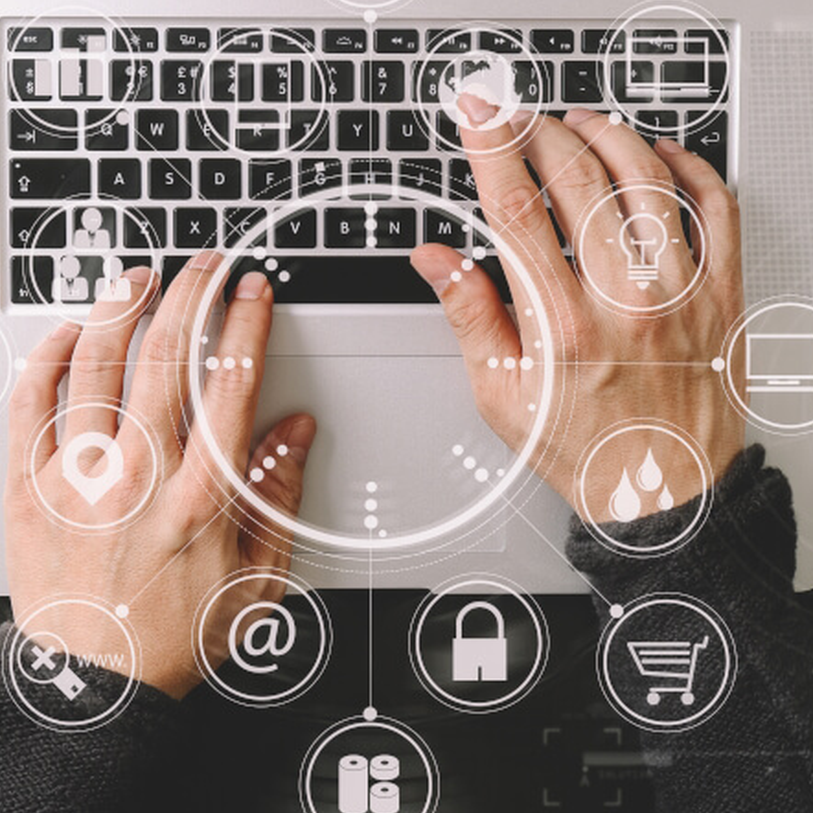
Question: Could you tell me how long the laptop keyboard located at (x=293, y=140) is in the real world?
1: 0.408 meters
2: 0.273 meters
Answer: 2

